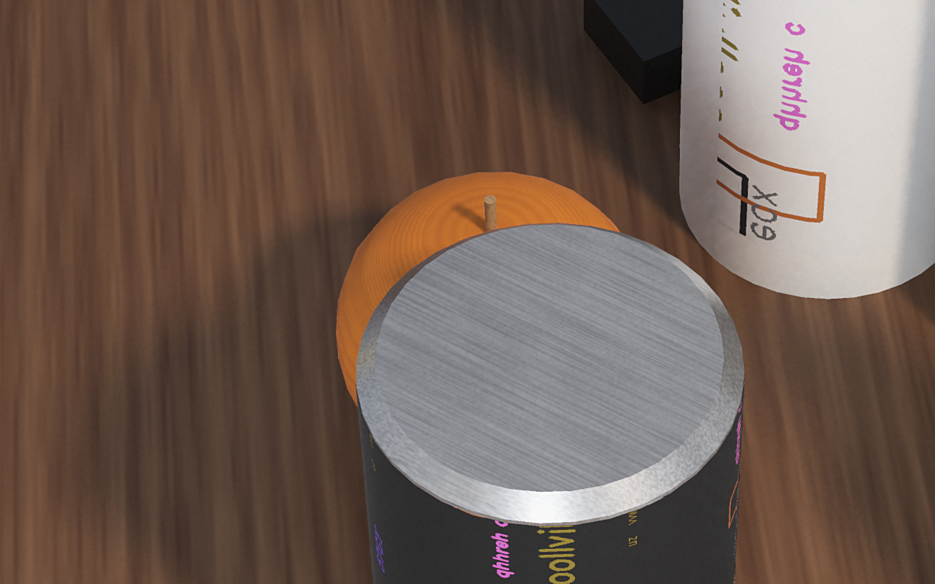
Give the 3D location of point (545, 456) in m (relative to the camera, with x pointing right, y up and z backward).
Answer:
(0.014, -0.030, -0.627)

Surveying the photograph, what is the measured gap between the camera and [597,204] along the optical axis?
32.14 inches

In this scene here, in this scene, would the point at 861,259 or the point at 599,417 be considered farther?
the point at 861,259

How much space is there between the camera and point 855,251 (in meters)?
0.78

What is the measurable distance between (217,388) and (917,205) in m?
0.17

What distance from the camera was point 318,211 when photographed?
32.19 inches

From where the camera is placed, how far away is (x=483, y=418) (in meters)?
0.63

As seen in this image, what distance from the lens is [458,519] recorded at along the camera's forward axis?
62.9cm

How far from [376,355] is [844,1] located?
14.4 cm

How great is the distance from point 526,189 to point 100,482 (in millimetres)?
119

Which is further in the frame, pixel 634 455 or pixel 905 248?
pixel 905 248

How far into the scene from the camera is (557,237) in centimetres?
66.3

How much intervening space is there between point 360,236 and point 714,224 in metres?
0.09

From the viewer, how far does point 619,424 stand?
632 mm

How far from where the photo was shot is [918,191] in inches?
30.47

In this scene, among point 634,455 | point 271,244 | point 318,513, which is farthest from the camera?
point 271,244

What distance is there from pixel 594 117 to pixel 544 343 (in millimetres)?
198

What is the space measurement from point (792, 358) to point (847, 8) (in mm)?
97

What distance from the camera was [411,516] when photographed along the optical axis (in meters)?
0.64

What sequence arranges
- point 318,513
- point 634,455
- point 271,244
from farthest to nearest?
point 271,244
point 318,513
point 634,455

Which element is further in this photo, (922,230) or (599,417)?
(922,230)

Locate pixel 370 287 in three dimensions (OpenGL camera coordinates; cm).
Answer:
(-2.1, 0.1, -73.0)

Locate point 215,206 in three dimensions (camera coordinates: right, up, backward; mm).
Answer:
(-61, 21, -819)
